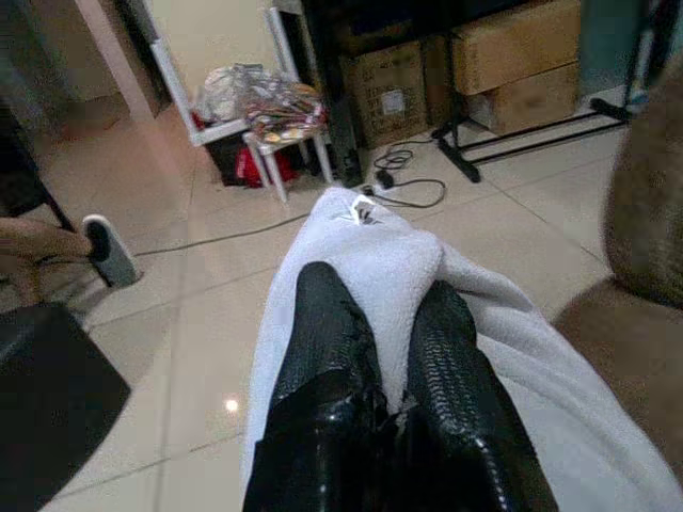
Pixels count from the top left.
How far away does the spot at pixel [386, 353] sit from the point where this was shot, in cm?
Approximately 6.6 centimeters.
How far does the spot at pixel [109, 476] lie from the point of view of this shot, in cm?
92.2 centimeters.
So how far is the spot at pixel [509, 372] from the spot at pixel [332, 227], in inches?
Best guess: 2.3 inches.
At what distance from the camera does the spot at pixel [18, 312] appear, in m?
About 0.919 meters.
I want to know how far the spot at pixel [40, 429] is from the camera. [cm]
It's 88.3 centimeters away.
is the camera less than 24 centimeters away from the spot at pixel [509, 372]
yes
